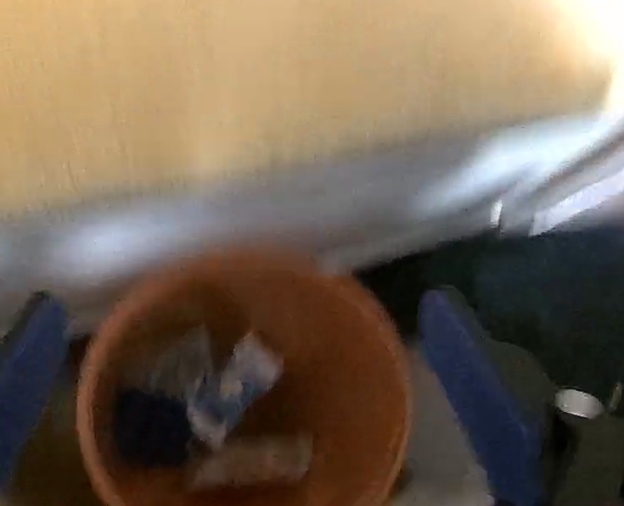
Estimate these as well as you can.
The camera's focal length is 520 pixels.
### point (424, 145) further from lens than point (570, 278)
Write 1 for yes and 0 for no.
0

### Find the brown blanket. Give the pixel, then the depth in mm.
brown blanket not visible

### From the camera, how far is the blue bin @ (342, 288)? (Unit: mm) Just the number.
no blue bin visible

### distance camera the orange bin @ (243, 416)
(Unit: mm) Just the number.
540

